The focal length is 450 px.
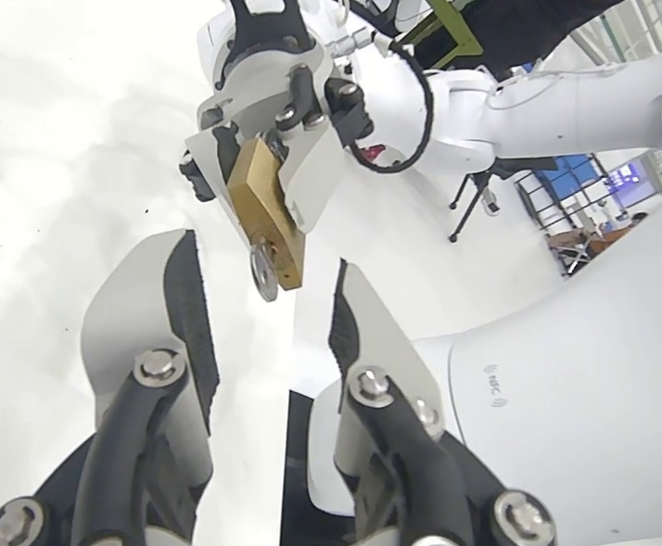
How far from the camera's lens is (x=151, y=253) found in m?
0.110

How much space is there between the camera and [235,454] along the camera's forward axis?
0.997 feet

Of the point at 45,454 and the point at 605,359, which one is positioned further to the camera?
the point at 605,359

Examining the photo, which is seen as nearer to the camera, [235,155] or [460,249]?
[235,155]

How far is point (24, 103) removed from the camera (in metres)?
0.296

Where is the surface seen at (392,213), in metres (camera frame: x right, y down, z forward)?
(0.367, -0.356, 2.717)

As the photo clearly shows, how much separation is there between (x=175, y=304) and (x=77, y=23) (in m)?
0.407

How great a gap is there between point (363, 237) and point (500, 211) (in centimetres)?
311.2

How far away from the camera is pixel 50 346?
0.238m

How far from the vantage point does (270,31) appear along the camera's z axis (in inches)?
9.69

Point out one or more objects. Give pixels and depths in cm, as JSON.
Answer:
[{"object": "silver key", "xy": [263, 269], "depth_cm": 14.8}, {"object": "padlock", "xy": [263, 202], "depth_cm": 13.9}]

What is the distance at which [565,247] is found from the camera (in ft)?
17.280

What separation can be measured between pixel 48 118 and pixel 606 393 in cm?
46.1

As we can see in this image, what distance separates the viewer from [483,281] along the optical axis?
137.29 inches

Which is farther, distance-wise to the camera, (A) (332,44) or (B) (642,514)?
(B) (642,514)

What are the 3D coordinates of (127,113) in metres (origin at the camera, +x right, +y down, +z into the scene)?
(-0.178, -0.141, 0.374)

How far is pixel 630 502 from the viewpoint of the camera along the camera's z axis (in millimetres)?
332

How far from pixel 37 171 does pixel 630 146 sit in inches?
22.40
